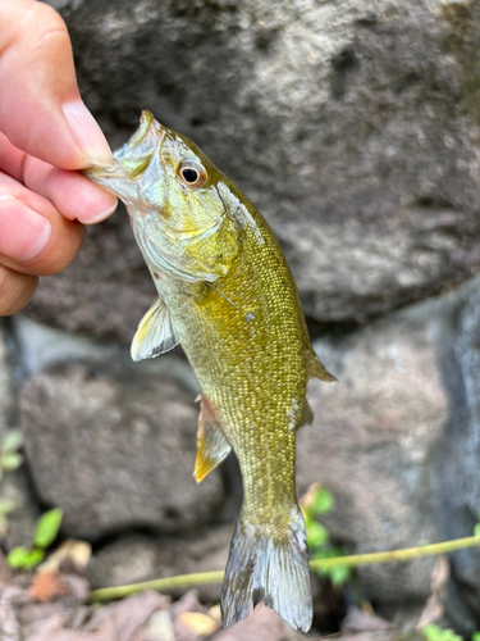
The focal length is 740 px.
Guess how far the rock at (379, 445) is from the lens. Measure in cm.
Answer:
About 49.1 cm.
